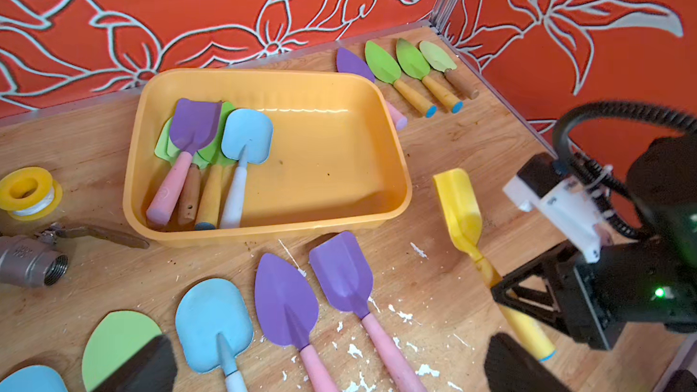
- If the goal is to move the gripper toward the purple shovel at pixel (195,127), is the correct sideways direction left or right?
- left
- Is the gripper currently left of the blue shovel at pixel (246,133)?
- nope
